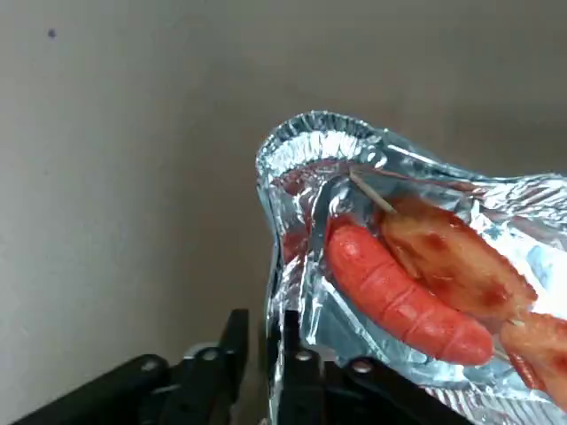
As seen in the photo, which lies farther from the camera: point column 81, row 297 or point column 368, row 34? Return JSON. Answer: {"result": "point column 81, row 297"}
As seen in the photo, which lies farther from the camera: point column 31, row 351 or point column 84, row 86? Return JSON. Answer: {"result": "point column 31, row 351"}
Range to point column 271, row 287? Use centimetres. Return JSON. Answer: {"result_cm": 14}
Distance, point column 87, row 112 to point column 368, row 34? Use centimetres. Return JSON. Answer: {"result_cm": 13}
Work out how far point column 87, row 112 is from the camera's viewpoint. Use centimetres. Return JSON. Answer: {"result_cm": 16}
